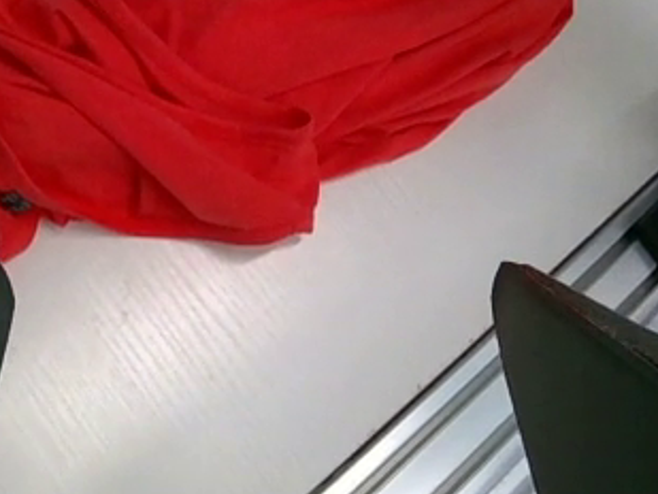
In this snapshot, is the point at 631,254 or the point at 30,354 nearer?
the point at 30,354

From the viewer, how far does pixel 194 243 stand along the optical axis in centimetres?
44.9

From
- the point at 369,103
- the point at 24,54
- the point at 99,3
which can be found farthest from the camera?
the point at 369,103

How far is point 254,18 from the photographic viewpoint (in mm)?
457

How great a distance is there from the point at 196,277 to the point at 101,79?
4.66 inches

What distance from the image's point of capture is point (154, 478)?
0.413m

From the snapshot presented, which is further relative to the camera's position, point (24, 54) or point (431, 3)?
point (431, 3)

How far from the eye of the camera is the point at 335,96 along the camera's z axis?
0.471 meters

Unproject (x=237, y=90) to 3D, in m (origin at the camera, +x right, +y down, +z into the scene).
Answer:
(-0.050, -0.086, 0.450)

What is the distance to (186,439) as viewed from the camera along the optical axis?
1.389ft

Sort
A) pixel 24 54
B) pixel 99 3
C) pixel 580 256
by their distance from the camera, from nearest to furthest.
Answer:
pixel 24 54 → pixel 99 3 → pixel 580 256

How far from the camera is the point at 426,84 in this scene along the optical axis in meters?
0.495

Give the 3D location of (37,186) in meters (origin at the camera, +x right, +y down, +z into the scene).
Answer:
(-0.139, -0.029, 0.386)

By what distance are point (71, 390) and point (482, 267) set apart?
24.9 cm

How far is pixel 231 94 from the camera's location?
44.0 cm

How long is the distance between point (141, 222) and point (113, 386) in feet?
0.275

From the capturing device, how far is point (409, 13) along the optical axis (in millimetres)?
492

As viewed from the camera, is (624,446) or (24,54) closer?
(624,446)

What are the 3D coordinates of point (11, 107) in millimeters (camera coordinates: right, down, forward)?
(-147, -64, 372)

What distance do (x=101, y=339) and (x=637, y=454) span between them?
354 millimetres

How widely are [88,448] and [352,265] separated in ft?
0.571

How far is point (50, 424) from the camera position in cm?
40.1
